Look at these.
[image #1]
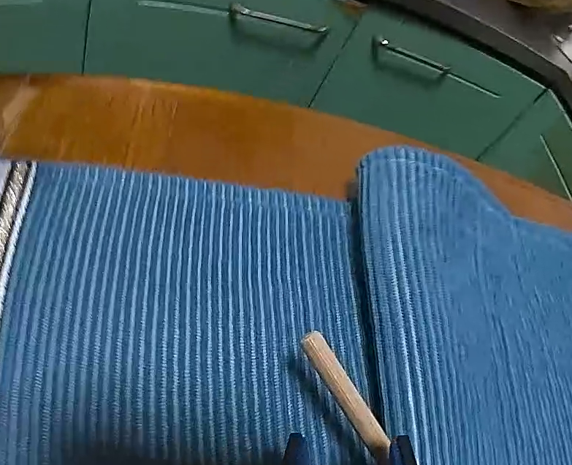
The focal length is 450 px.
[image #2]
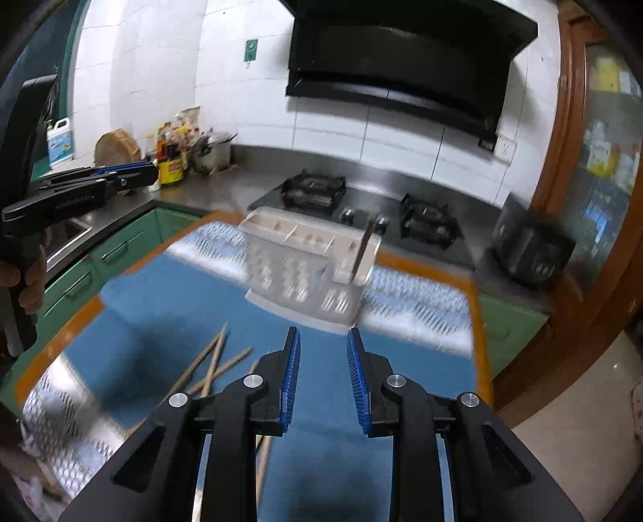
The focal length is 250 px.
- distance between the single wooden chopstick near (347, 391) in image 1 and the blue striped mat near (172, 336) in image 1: 6.2 centimeters
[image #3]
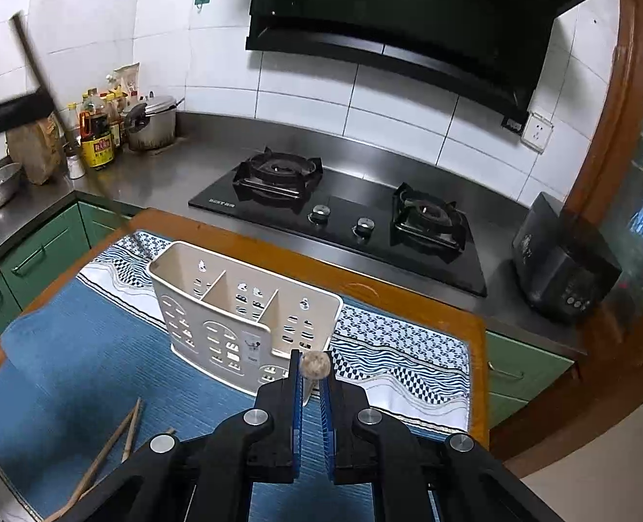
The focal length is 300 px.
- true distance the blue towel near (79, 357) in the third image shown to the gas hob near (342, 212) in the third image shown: 66.3 centimeters
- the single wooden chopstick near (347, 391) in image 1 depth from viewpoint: 13.3 centimeters
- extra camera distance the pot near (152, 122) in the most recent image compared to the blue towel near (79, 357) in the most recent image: 56.8 centimeters
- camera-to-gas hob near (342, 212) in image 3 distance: 77.1 centimeters
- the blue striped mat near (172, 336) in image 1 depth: 14.8 centimeters
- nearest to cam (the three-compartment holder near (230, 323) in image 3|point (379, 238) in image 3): The three-compartment holder near (230, 323) in image 3
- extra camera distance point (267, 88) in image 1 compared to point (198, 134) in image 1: 43.1 centimeters
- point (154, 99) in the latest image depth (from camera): 86.8 centimeters
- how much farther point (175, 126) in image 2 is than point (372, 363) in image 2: 87.7 centimeters
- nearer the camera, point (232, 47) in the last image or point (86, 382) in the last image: Point (86, 382) in the last image
